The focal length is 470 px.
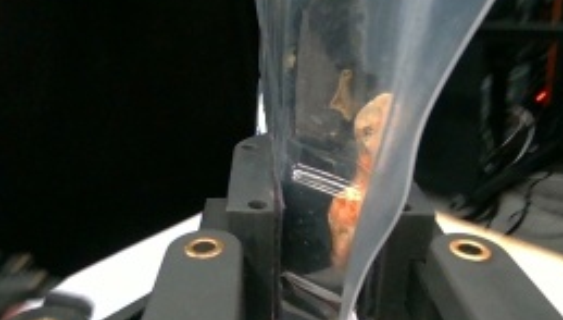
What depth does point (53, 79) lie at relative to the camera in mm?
1097

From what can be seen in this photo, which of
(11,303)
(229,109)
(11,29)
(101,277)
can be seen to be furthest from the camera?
(229,109)

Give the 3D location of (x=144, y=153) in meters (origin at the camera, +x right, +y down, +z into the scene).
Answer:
(-0.376, -0.018, 1.285)

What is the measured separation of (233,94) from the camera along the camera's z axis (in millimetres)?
1420

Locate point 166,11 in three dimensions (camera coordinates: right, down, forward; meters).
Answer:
(-0.303, -0.388, 1.229)

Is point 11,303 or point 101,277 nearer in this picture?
point 11,303

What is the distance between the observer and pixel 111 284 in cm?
51.4

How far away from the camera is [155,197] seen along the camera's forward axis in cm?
133.9

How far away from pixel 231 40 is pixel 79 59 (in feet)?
1.426

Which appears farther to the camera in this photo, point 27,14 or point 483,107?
point 483,107

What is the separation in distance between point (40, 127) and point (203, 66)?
0.463 m

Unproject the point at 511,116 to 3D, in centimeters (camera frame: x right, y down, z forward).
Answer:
(84.6, -16.0, 175.4)

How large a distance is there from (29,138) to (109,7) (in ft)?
1.208

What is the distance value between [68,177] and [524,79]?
157.5 cm

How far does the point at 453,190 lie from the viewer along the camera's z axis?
1.678 m

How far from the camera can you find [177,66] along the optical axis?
4.226ft

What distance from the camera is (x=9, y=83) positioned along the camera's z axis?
1040 mm

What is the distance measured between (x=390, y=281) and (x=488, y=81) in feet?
5.511

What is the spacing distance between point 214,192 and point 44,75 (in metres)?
0.598

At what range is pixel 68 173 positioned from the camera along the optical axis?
3.828ft

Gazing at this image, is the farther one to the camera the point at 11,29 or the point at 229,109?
the point at 229,109

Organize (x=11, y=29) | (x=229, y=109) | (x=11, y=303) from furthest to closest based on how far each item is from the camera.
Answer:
1. (x=229, y=109)
2. (x=11, y=29)
3. (x=11, y=303)

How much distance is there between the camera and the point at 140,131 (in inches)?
49.81
